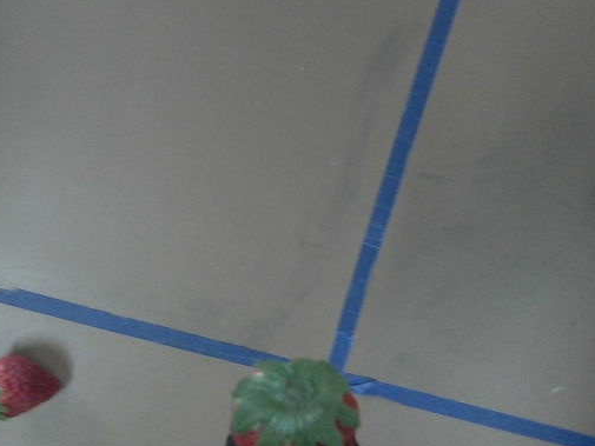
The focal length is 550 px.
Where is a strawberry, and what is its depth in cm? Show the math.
Position in the image: (296, 417)
Opposite edges: (231, 425), (357, 425)
Apparent size = 357 - 231 = 126 px
True size ~ 3.0 cm
Distance from the camera = focal length * true size / apparent size = 550 * 3.0 / 126 = 13.1 cm
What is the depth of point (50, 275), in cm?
28.1
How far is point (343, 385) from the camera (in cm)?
13.8
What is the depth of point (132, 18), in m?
0.26
